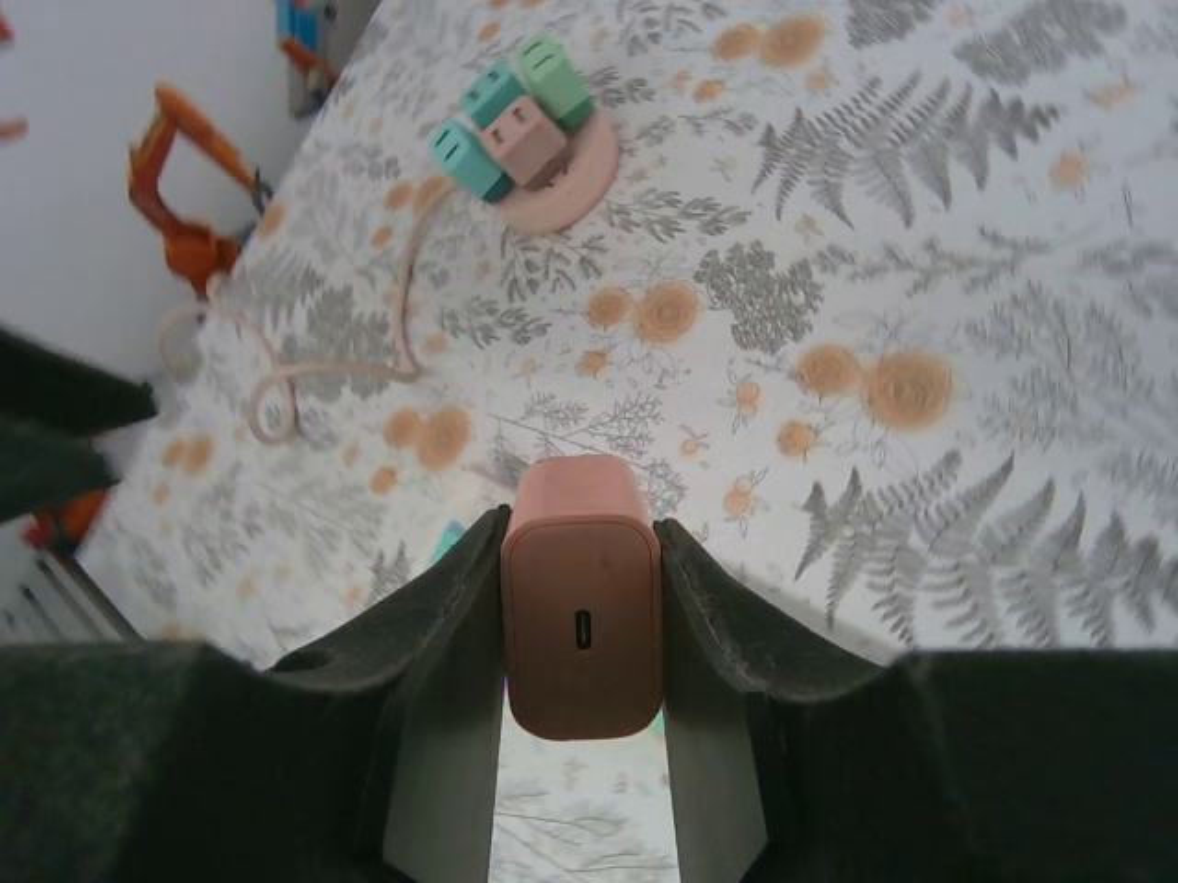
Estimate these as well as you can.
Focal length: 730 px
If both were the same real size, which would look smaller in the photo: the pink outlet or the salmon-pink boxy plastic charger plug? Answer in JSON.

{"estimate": "the pink outlet"}

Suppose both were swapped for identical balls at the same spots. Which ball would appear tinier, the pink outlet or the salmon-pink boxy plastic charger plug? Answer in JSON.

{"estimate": "the pink outlet"}

